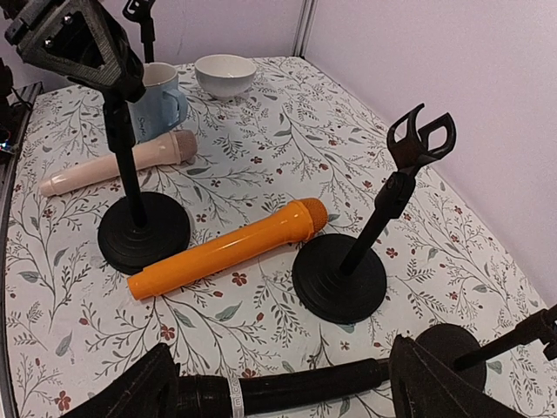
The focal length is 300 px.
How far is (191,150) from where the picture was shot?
0.39 m

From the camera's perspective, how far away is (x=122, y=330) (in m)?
0.25

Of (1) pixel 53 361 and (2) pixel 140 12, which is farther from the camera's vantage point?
(2) pixel 140 12

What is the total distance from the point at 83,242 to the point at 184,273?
0.463ft

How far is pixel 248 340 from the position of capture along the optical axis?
26.7 cm

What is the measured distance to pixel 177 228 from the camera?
32.1 centimetres

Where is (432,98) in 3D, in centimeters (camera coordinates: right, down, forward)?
(30.1, -21.2, 50.3)

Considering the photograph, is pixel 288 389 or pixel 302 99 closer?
pixel 288 389

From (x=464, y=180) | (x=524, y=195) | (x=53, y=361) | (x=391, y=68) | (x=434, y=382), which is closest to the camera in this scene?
(x=434, y=382)

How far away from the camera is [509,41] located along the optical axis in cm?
32.9

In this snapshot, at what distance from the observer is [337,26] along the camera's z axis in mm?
666

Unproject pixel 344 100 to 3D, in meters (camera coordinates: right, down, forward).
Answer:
(0.147, -0.241, 0.636)

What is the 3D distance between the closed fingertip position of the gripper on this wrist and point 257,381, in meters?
0.15

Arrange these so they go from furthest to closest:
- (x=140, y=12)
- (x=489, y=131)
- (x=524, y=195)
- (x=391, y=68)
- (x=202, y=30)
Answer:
(x=202, y=30) → (x=391, y=68) → (x=489, y=131) → (x=524, y=195) → (x=140, y=12)

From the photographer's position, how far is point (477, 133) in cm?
43.9

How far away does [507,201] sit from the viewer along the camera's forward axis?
0.41 meters

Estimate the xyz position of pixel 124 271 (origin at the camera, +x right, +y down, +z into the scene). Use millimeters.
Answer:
(-167, 69, 284)

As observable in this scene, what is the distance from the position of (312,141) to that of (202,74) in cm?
23.2

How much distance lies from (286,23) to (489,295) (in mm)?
821

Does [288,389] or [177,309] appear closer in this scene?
[288,389]

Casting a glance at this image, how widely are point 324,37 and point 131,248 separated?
0.72 m

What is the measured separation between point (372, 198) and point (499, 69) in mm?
322

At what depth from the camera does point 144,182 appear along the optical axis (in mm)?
374

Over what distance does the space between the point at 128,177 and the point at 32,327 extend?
19.7 centimetres

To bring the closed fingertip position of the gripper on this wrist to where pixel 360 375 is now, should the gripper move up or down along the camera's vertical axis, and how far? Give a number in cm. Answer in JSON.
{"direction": "down", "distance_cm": 10.0}

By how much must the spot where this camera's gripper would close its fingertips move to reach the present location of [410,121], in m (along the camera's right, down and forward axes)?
(0.087, -0.110, 0.088)

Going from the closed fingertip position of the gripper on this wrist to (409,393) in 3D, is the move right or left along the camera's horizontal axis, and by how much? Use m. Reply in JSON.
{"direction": "right", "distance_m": 0.041}
